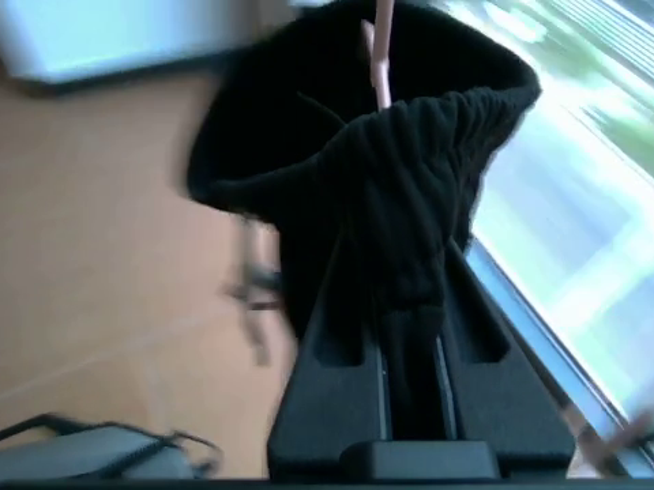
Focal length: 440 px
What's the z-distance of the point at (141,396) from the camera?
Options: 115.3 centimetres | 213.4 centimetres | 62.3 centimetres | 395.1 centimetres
115.3 centimetres

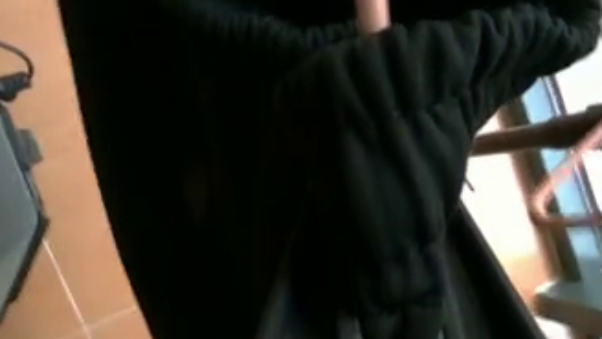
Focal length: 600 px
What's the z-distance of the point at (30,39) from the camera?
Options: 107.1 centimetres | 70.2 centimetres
107.1 centimetres

